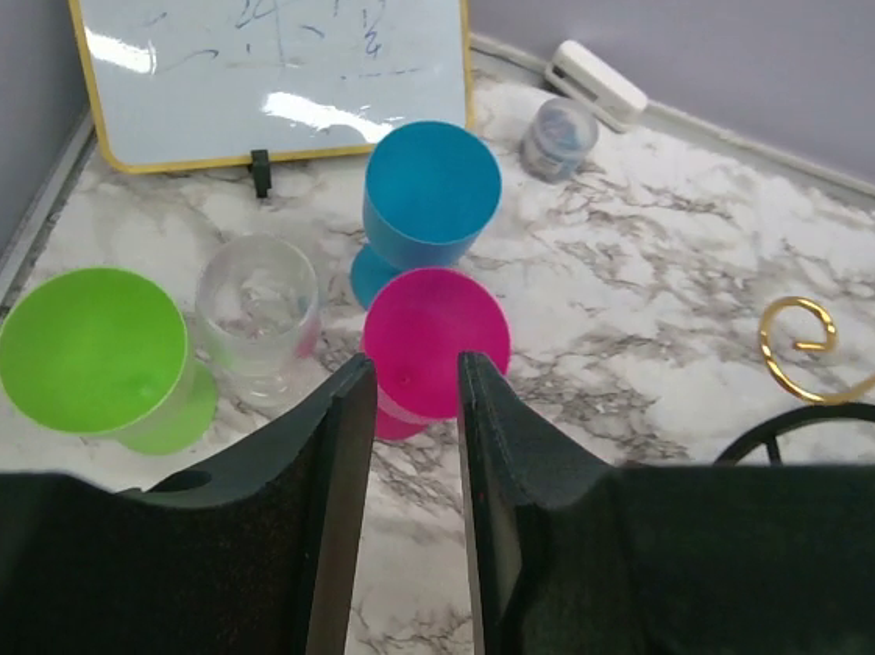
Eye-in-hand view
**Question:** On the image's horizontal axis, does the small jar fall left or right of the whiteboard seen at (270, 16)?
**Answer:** right

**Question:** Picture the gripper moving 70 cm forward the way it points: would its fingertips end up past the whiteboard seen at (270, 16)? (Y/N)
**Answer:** Y

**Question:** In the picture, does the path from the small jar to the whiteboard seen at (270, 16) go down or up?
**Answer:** up

